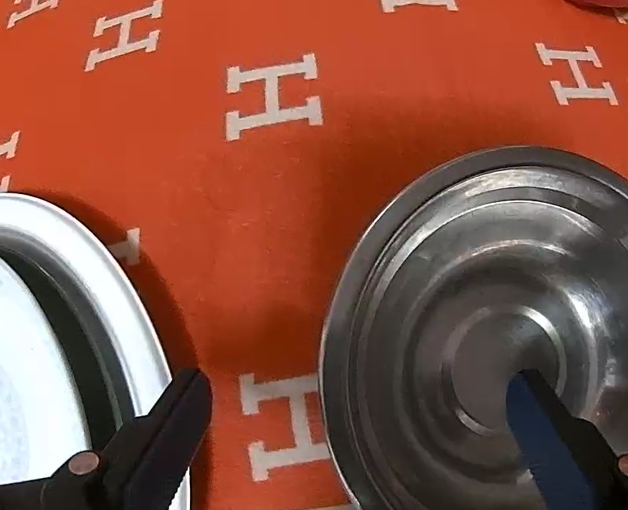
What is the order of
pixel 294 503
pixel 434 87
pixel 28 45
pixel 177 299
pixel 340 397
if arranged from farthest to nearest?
pixel 28 45, pixel 434 87, pixel 177 299, pixel 294 503, pixel 340 397

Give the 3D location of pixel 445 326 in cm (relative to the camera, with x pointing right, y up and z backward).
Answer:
(5.0, -2.8, -16.1)

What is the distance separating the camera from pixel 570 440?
0.076 m

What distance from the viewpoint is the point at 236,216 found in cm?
18.7

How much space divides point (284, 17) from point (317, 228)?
0.412 ft

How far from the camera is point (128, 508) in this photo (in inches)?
2.69

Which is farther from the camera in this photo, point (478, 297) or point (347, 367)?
point (478, 297)

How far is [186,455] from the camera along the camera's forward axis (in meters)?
0.097

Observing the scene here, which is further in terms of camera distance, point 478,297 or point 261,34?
point 261,34

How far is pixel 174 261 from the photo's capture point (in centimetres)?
18.3

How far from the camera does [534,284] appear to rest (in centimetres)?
15.8

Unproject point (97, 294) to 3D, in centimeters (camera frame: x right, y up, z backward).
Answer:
(-8.7, -1.5, -16.1)

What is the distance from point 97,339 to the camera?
0.154 metres

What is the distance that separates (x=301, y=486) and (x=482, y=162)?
0.451 ft

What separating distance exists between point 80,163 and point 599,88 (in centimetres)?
28.7

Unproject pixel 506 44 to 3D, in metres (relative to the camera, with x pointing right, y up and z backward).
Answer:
(0.106, 0.120, -0.211)

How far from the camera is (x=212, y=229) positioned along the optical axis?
0.186 m

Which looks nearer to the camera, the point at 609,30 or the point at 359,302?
the point at 359,302

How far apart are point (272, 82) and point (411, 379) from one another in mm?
151

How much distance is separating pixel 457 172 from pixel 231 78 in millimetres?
130

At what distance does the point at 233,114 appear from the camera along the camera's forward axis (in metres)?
0.201

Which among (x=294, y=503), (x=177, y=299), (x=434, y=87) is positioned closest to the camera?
(x=294, y=503)

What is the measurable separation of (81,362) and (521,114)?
22.8cm
